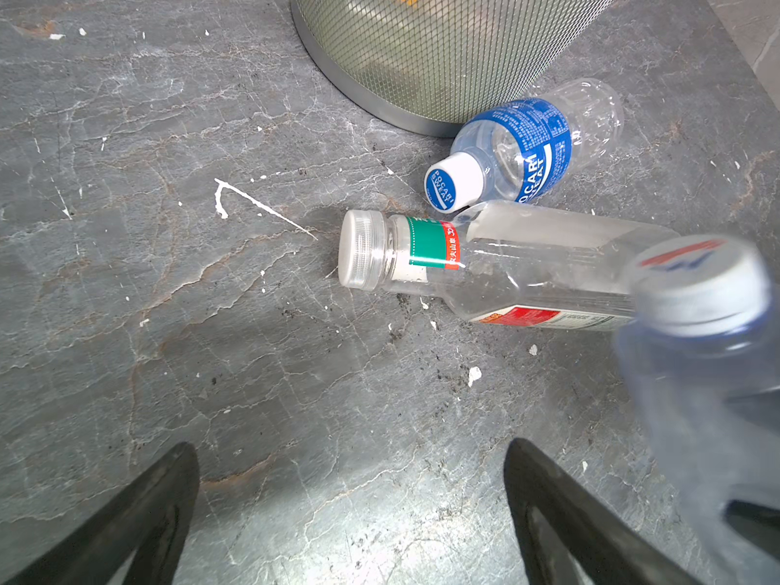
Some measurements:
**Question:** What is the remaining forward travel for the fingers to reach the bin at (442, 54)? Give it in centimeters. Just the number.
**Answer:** 17.0

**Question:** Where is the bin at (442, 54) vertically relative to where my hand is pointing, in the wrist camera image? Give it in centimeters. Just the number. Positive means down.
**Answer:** -11.1

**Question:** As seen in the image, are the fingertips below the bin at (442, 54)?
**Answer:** yes

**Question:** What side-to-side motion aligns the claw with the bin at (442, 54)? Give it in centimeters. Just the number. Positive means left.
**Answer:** -5.6

